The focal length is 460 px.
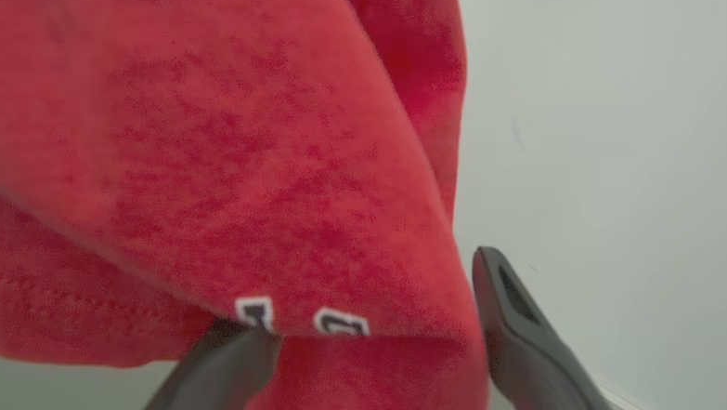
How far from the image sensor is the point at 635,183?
18.57 inches

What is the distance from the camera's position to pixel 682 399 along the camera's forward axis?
19.98 inches

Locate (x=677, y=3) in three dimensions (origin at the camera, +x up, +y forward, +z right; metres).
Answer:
(0.182, 0.396, 0.282)

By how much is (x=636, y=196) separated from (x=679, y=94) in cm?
11.3

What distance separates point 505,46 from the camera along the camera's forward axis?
0.529 m

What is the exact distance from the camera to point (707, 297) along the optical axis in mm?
453

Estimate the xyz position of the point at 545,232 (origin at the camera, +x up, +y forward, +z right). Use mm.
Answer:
(-36, 570, 234)

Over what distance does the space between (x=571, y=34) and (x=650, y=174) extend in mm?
168

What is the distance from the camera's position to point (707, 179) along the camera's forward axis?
0.421 m

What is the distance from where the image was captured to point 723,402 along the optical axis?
0.473m

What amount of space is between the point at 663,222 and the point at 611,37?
0.200m

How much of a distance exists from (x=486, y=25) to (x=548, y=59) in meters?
0.088

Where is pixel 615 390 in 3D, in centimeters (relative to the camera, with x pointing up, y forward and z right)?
(-24.7, 56.7, 33.4)

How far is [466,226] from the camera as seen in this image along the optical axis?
2.156 ft

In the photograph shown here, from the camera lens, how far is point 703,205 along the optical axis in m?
0.430

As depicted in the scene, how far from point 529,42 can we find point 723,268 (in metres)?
0.314

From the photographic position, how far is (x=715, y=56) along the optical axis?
386mm
